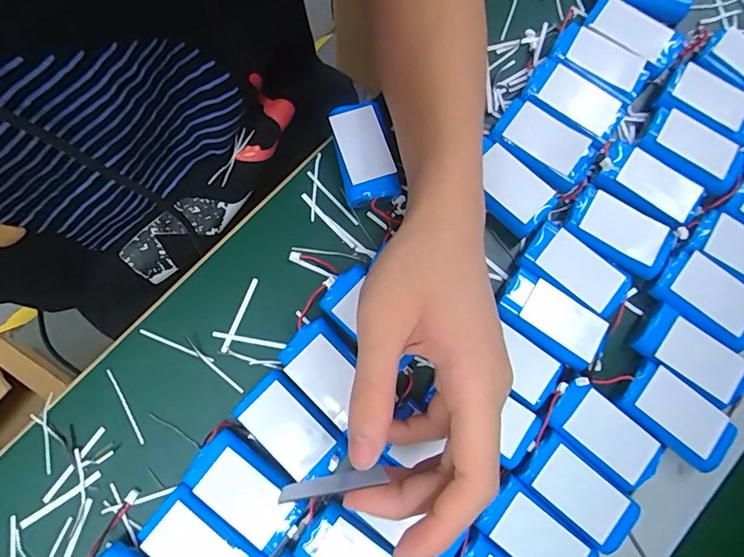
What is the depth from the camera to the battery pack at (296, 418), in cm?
27.9
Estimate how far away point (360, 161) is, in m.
0.304
